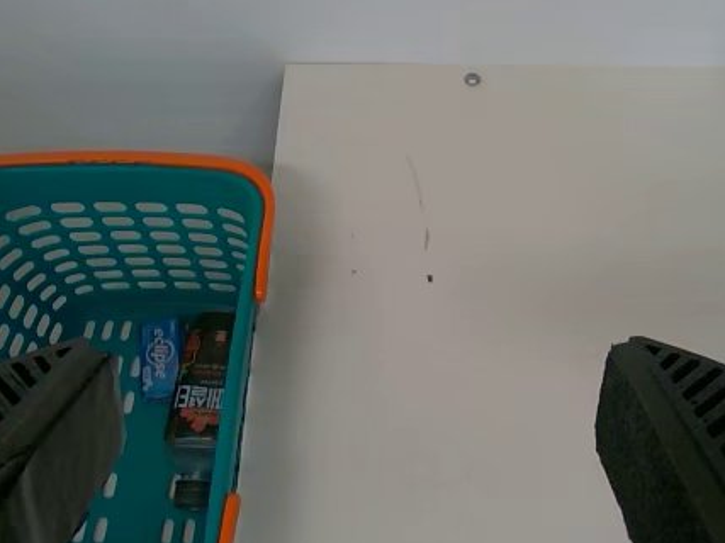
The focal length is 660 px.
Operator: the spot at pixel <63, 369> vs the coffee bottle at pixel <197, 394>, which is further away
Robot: My answer is the coffee bottle at pixel <197, 394>.
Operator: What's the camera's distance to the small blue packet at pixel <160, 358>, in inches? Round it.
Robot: Depth: 24 inches.
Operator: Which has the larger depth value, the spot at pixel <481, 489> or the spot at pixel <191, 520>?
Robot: The spot at pixel <191, 520> is further away.
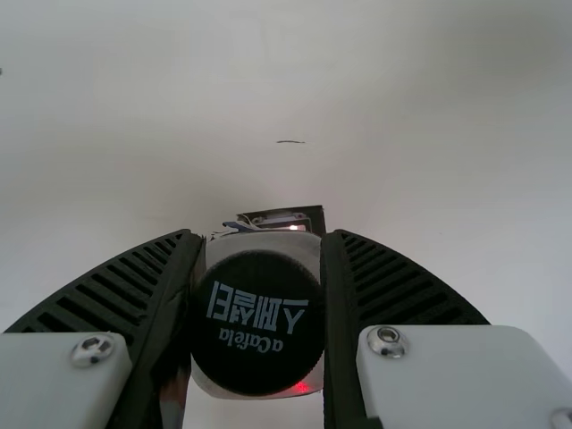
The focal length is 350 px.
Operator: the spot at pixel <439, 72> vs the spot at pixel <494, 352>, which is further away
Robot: My answer is the spot at pixel <439, 72>.
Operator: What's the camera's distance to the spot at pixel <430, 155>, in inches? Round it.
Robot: Depth: 12 inches.
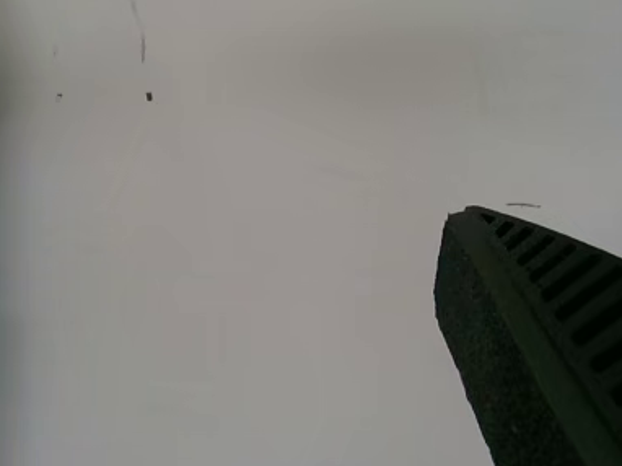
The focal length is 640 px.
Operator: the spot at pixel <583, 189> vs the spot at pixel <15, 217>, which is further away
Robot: My answer is the spot at pixel <583, 189>.
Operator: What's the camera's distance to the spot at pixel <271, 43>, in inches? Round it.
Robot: Depth: 17 inches.
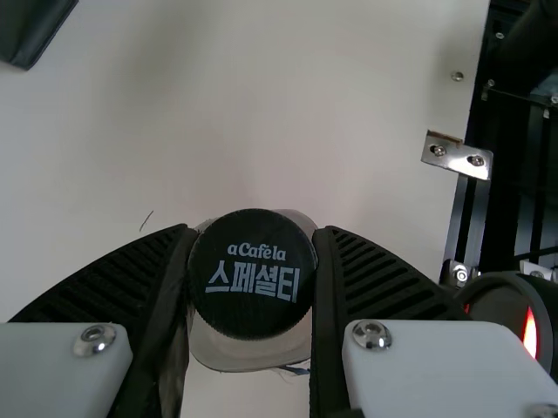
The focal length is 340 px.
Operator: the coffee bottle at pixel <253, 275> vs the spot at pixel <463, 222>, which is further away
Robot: My answer is the spot at pixel <463, 222>.
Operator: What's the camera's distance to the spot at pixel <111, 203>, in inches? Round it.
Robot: Depth: 13 inches.
